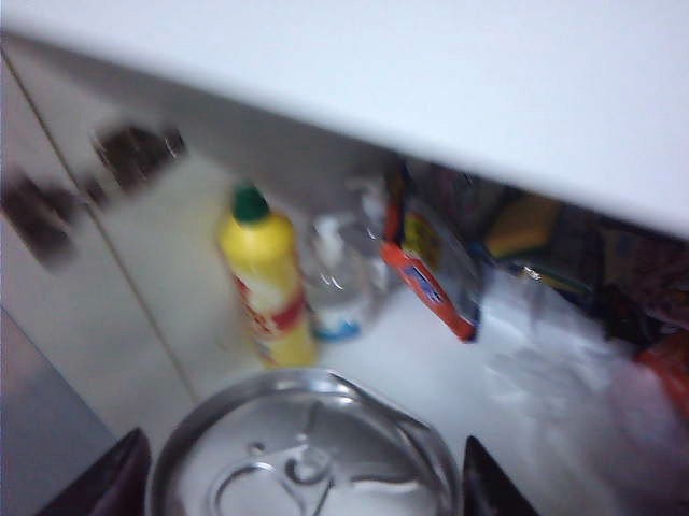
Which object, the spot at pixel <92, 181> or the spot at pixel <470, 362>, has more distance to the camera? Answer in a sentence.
It would be the spot at pixel <470, 362>.
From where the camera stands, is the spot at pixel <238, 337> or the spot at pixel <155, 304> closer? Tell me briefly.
Going with the spot at pixel <155, 304>.
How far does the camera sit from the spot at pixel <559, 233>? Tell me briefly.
Approximately 58.0 cm.
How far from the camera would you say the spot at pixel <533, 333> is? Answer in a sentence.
The camera is 52.7 cm from the spot at pixel <533, 333>.
